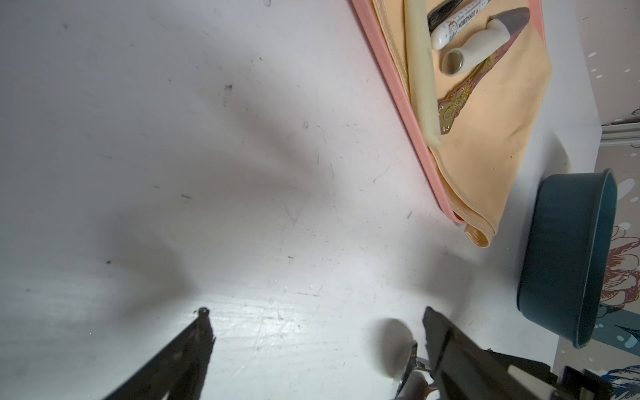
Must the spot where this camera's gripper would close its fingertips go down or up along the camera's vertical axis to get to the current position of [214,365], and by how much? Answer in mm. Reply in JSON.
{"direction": "down", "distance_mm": 32}

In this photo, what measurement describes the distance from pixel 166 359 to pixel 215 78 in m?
0.105

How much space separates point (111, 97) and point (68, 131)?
1.8 cm

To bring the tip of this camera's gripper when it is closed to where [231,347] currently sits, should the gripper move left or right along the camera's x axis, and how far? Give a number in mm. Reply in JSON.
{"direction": "left", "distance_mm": 47}

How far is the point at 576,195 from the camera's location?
0.313 m

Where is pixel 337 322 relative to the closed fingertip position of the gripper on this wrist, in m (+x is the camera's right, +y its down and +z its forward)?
(0.013, 0.033, 0.063)

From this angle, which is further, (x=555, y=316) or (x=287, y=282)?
(x=555, y=316)

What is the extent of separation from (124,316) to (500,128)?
0.334 m

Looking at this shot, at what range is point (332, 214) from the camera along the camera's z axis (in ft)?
0.483

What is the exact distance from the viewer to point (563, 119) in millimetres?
396

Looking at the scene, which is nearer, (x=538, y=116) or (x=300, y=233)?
(x=300, y=233)

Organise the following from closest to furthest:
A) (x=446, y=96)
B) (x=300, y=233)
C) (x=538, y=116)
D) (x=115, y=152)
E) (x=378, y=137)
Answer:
(x=115, y=152)
(x=300, y=233)
(x=378, y=137)
(x=446, y=96)
(x=538, y=116)

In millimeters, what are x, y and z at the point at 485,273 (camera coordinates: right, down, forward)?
(209, 92, 282)

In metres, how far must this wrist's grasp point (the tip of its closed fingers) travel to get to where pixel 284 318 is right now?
0.049

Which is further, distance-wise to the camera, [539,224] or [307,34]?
[539,224]

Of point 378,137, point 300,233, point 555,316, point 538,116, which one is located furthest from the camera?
point 538,116

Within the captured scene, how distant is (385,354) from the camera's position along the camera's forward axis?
0.626 ft

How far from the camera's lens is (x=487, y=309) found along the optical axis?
0.295 m

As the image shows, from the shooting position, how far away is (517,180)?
12.19 inches

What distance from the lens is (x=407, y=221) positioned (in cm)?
18.9

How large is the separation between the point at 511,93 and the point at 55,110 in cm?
36.1

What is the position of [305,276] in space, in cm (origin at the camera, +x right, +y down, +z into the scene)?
(-0.8, 4.7, 14.1)

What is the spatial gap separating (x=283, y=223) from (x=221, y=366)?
0.077 m

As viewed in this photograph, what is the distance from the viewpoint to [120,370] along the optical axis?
0.096 m

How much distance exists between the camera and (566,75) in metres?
0.381

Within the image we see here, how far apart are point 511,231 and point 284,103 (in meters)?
0.361

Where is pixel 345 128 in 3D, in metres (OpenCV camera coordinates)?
(0.017, -0.041, 0.146)
